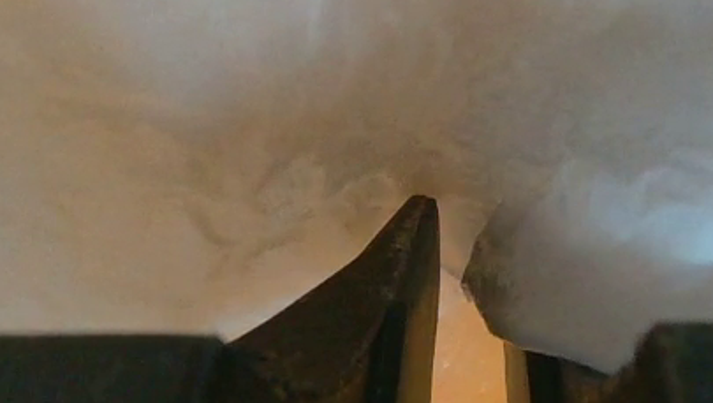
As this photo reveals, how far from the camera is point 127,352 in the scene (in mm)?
37

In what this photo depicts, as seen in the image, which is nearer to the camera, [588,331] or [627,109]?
[588,331]

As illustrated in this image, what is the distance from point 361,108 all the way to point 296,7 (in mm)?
25

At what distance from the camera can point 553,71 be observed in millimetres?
150

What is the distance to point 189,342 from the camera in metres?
0.037

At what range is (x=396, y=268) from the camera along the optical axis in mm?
108

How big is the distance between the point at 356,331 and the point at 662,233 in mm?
97

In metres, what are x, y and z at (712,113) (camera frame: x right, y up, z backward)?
(0.076, 0.019, -0.153)

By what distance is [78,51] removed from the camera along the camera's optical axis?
146 millimetres

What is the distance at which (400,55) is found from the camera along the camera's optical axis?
152 mm

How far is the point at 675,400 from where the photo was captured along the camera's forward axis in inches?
1.30

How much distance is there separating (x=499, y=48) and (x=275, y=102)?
4.6 centimetres

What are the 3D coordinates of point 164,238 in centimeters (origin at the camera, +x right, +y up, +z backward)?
(-4.0, -0.7, -17.1)

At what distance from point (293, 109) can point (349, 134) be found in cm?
1.3

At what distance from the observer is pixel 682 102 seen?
152 mm

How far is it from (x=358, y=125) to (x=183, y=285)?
0.175 feet

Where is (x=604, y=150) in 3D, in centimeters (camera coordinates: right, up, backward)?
(5.2, 1.1, -15.5)

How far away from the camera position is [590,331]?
0.270 feet

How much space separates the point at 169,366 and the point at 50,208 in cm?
13.7
